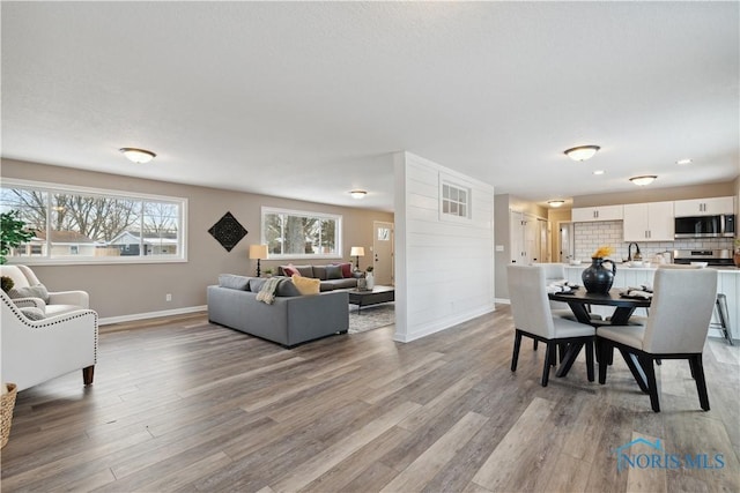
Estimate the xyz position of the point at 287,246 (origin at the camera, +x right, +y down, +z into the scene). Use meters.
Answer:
(-2.04, 0.00, 8.20)

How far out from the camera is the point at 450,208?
210 inches

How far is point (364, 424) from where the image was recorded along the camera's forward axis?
224cm

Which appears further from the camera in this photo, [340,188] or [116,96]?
[340,188]

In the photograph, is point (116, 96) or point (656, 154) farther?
point (656, 154)

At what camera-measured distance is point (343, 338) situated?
14.5 ft

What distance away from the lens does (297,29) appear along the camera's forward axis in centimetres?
190

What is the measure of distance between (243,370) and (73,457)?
146cm

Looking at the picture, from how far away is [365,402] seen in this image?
257 centimetres

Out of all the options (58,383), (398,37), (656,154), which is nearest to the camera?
(398,37)

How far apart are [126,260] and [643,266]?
27.0 ft

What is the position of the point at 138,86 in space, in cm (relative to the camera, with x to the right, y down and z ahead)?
(-179, -124, 256)

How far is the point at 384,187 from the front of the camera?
21.9 feet

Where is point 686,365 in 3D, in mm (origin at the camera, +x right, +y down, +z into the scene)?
(3224, 1214, 3385)

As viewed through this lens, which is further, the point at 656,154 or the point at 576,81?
the point at 656,154

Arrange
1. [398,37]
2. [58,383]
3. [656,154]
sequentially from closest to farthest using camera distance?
1. [398,37]
2. [58,383]
3. [656,154]

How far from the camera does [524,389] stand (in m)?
2.79

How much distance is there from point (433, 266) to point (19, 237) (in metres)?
5.44

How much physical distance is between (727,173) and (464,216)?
4205 millimetres

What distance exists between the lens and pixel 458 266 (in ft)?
17.9

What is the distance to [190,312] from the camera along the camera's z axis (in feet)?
20.6

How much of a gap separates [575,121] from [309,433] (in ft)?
11.7

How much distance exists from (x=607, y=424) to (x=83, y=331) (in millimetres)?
4087
